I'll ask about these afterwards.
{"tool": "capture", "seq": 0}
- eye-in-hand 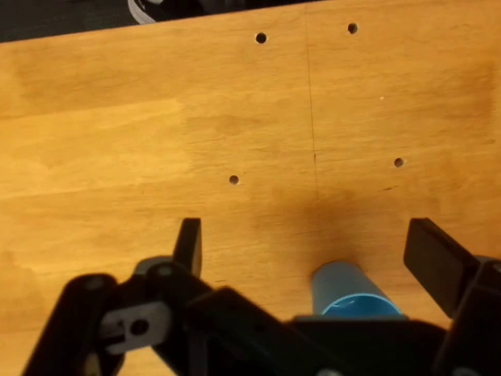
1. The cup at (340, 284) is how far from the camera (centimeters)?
Roughly 34.2 cm.
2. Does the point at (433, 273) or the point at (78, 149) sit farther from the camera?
The more distant is the point at (78, 149).
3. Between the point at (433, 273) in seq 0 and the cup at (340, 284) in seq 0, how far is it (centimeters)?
roughly 21.1 cm
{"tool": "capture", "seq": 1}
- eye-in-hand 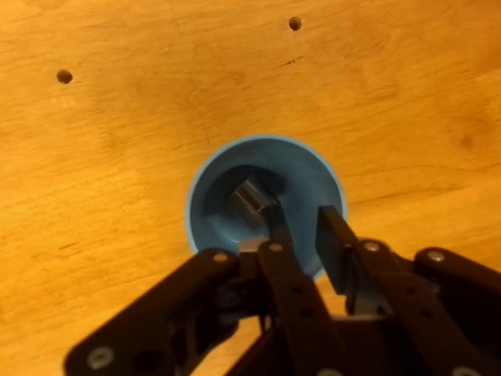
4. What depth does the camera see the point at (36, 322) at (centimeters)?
The depth is 24.4 cm.
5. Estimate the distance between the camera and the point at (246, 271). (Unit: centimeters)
About 11.8 cm.
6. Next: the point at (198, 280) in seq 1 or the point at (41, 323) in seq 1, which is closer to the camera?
The point at (198, 280) in seq 1 is in front.
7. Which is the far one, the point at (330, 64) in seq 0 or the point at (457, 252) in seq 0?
the point at (330, 64) in seq 0
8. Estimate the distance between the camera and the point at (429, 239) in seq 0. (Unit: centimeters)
14.2 cm, roughly.
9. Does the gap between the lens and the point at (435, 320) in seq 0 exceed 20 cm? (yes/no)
Yes
